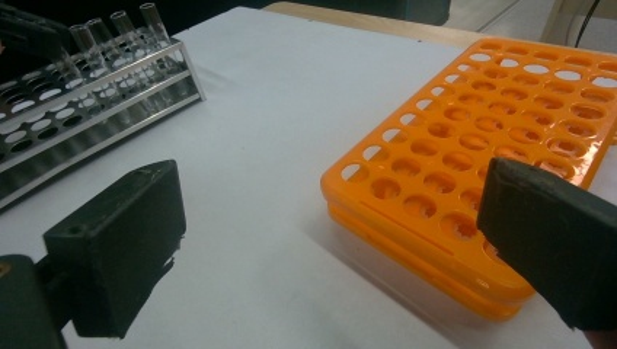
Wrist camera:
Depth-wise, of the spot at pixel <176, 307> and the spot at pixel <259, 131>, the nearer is the spot at pixel <176, 307>.
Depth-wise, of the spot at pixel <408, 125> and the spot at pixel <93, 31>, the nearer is the spot at pixel <408, 125>.
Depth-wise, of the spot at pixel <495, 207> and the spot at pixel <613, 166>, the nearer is the spot at pixel <495, 207>.
